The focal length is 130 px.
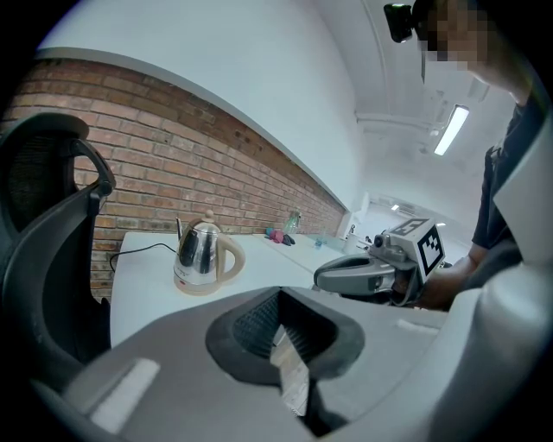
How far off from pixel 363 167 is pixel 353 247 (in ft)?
7.829

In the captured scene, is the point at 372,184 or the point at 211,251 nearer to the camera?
the point at 211,251

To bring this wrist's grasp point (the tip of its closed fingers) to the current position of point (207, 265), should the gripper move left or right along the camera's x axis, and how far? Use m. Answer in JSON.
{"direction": "left", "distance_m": 0.207}

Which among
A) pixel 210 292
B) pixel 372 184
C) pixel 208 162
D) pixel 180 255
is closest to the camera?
pixel 180 255

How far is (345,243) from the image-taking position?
1511mm

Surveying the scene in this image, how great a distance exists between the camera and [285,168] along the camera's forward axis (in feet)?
3.499

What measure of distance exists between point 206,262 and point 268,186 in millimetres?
779

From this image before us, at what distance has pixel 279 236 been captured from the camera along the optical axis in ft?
3.335

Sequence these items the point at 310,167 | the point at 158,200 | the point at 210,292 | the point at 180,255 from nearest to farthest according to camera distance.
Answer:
1. the point at 180,255
2. the point at 210,292
3. the point at 158,200
4. the point at 310,167

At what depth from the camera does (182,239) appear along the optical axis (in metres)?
0.310

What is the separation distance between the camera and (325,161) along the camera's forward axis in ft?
4.128

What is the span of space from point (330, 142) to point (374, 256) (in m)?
1.427

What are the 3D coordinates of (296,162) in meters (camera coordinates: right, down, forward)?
(0.143, -0.493, 1.039)

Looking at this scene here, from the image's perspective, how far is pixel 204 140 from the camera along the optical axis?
55.2 cm

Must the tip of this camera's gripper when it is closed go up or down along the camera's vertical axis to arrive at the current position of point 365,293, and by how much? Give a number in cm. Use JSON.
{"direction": "down", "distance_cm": 4.0}

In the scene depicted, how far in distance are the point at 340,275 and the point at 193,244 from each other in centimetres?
34.0

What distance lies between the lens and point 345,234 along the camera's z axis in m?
3.182

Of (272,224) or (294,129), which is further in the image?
(272,224)

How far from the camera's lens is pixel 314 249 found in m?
1.162

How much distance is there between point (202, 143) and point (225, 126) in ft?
0.552

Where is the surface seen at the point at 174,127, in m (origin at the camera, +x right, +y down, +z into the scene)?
(-0.482, -0.433, 0.426)

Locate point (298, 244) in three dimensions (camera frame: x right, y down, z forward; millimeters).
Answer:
(170, 216, 1165)

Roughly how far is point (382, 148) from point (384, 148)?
0.139 feet

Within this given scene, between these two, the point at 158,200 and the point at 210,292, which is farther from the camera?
the point at 158,200

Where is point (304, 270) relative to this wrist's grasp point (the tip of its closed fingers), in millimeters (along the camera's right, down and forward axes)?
(134, 231, 603)

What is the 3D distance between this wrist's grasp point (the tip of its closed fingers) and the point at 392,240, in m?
0.170

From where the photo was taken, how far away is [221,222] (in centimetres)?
79.2
